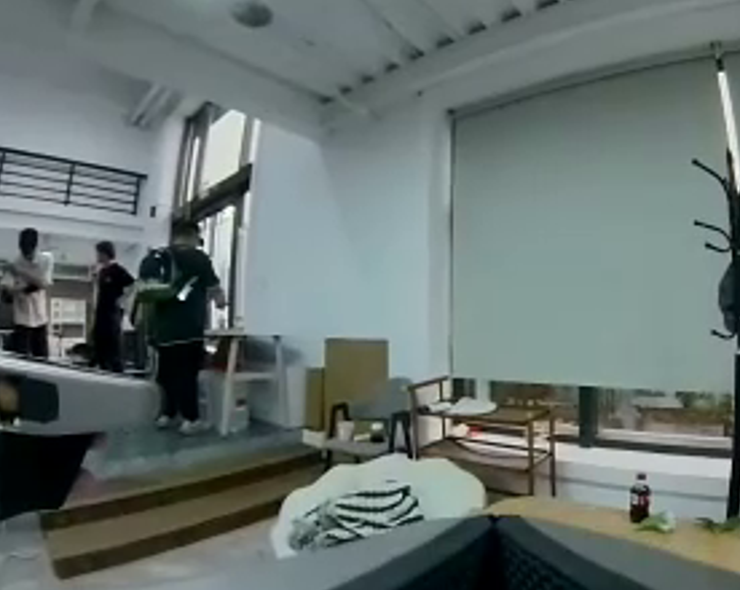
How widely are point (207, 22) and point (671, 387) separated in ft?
10.481

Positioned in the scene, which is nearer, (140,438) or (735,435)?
(735,435)

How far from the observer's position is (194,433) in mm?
2861

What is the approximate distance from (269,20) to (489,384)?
2.338m

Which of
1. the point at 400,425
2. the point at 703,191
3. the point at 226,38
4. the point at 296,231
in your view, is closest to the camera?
the point at 703,191

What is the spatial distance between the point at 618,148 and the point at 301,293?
2.439m

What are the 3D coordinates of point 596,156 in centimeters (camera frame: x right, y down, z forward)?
(113.0, -74.5, 181.9)

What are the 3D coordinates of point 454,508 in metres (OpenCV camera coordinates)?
(0.292, 0.837, 1.454)

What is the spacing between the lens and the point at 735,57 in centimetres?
127.2

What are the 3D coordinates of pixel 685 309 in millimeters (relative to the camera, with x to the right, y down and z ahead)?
(1407, 57, 1465)

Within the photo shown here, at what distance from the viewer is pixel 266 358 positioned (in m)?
3.224

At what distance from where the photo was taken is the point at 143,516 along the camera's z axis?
1.958 metres

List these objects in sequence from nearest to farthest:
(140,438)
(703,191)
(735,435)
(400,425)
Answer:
(735,435) < (703,191) < (400,425) < (140,438)

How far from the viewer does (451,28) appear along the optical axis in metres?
2.134

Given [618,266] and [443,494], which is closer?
[443,494]

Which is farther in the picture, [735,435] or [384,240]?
[384,240]

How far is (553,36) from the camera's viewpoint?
5.776 feet

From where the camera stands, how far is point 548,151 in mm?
2022

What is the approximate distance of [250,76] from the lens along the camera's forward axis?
2709 mm

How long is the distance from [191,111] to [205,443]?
5.730 m

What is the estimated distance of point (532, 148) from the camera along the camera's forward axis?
6.882ft

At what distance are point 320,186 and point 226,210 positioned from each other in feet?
7.790

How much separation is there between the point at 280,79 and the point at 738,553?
136.61 inches
